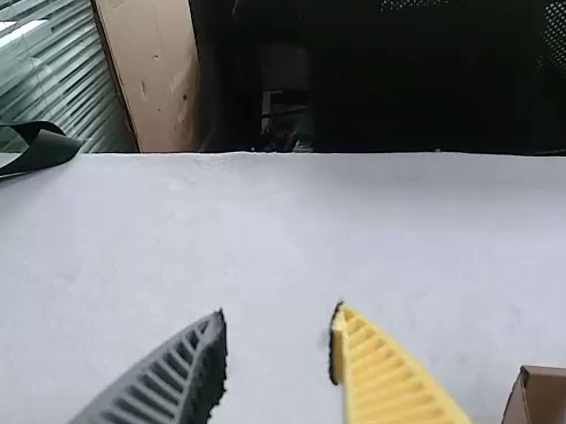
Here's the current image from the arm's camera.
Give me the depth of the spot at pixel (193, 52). About 1276 mm
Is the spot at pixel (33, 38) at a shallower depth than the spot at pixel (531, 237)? No
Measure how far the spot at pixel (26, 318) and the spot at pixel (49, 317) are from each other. About 15 mm
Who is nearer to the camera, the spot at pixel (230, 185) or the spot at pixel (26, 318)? The spot at pixel (26, 318)
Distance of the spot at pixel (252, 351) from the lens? About 287 mm
